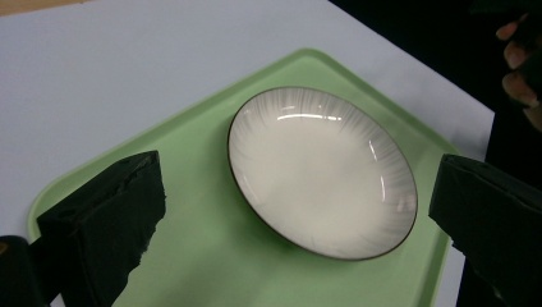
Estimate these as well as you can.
the white plate breadth: 179 millimeters
the light green tray observed depth: 201 millimeters
